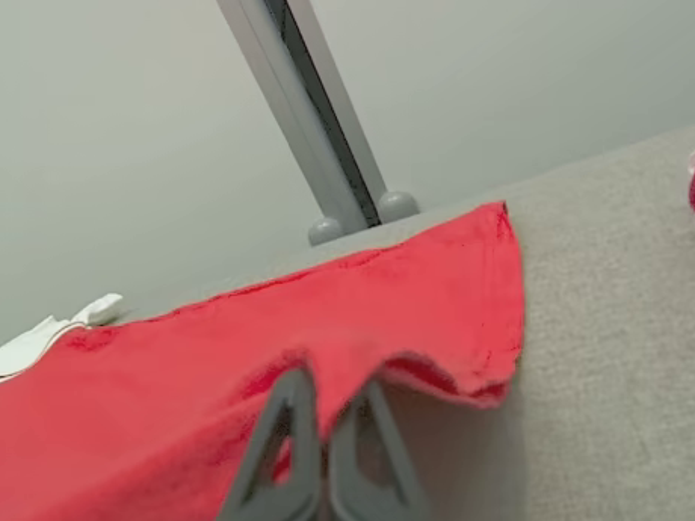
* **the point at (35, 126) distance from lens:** 74.2 cm
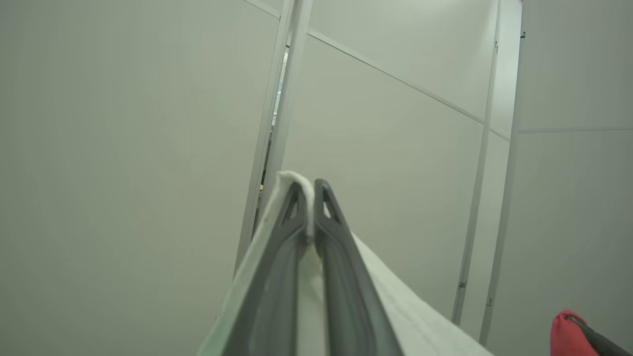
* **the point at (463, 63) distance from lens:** 106.7 cm
